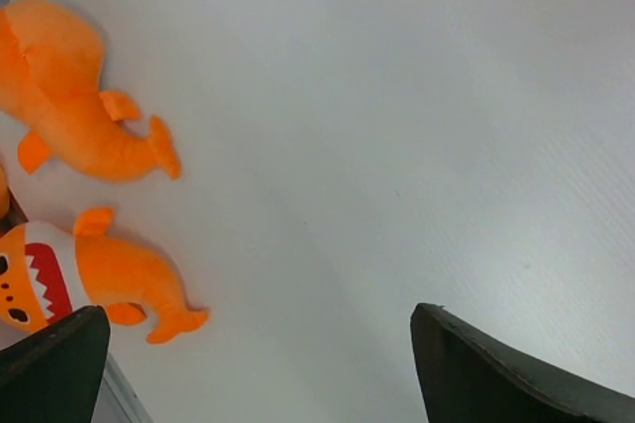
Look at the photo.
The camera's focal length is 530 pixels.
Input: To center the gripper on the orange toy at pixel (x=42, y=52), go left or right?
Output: left
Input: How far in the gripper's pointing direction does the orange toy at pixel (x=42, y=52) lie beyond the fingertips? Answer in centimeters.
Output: 36.1 centimeters
